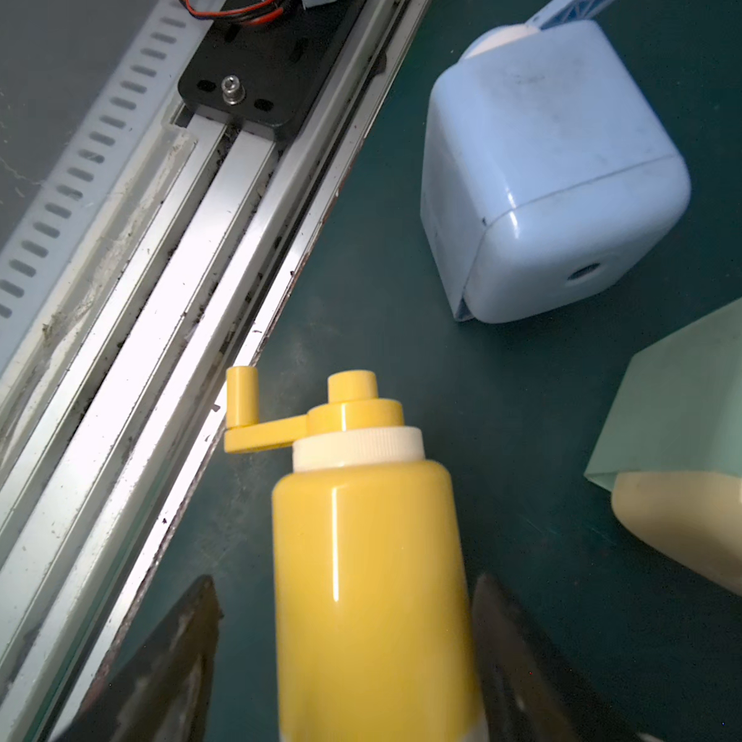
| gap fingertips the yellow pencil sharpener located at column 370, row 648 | 0.5 inches |
